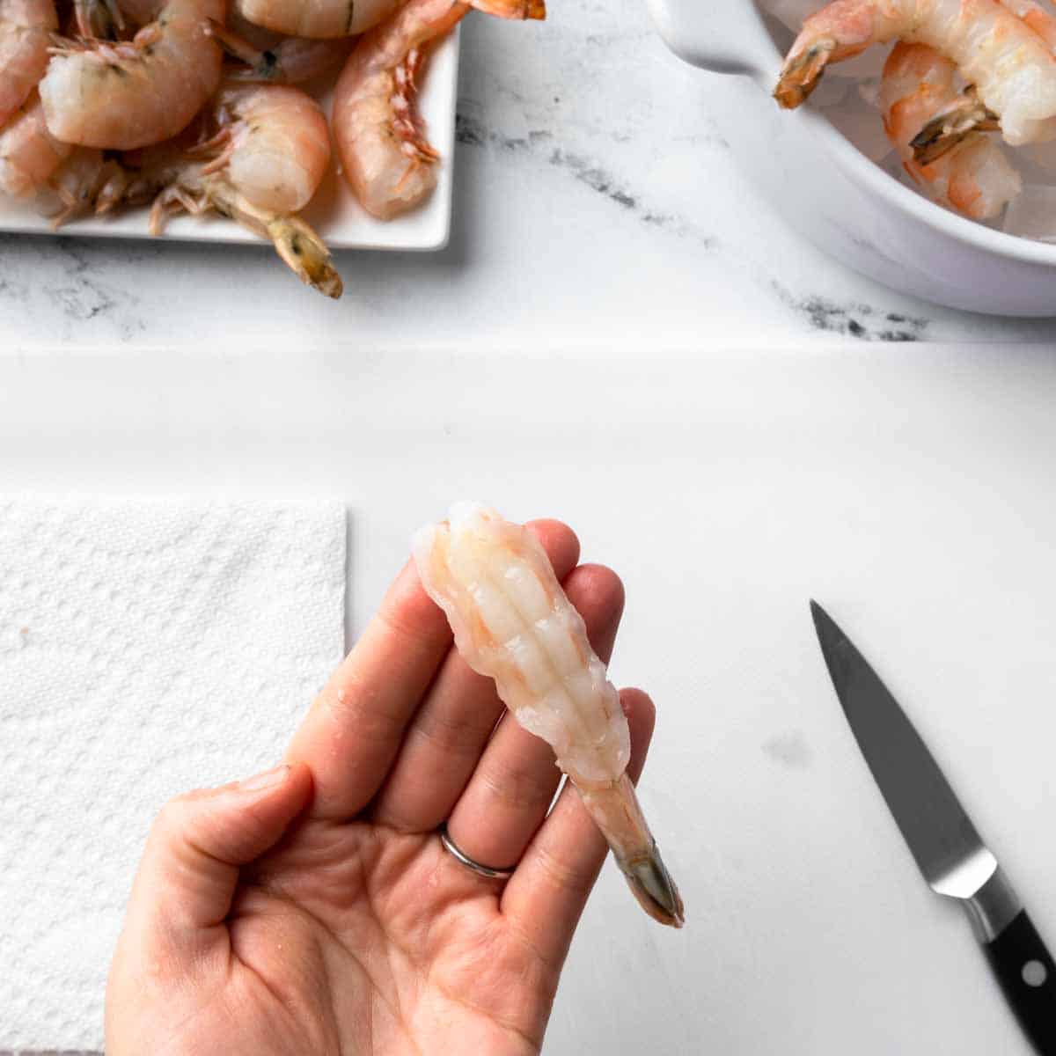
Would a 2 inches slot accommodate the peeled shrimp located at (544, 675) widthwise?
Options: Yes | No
Yes
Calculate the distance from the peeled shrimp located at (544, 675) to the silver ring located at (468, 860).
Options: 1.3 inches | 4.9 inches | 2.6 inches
2.6 inches
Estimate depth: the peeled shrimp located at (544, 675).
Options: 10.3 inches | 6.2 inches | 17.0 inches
17.0 inches
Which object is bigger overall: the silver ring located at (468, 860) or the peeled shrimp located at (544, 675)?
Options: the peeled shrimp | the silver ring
the peeled shrimp
